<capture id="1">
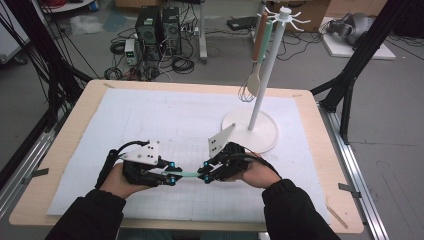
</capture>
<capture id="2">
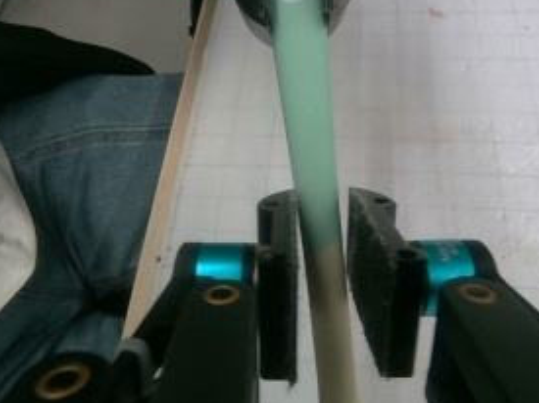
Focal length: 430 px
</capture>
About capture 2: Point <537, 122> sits 8.9 inches from the camera.
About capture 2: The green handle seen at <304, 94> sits 3.7 inches from the camera.
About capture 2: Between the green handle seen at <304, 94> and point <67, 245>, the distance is 12.6 inches.
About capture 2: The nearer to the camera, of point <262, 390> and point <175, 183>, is point <262, 390>.
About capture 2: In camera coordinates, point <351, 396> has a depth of 4.2 inches.
